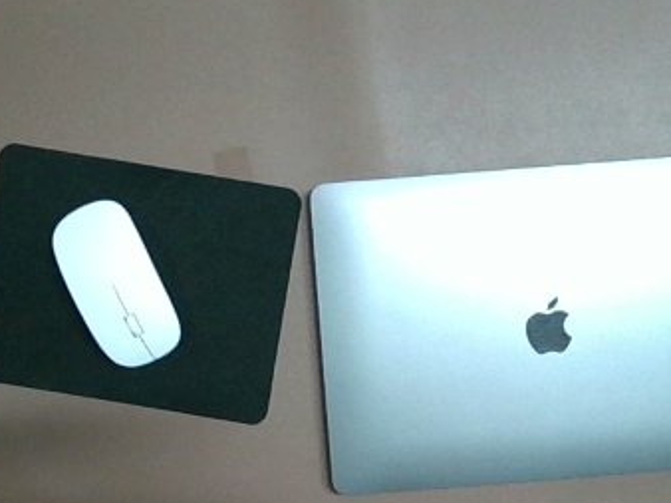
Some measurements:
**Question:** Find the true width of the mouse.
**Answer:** Probably around 5.6 centimeters.

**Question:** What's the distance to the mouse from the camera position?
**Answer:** About 50.2 centimeters.

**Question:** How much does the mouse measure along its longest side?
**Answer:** Around 11.2 centimeters long.

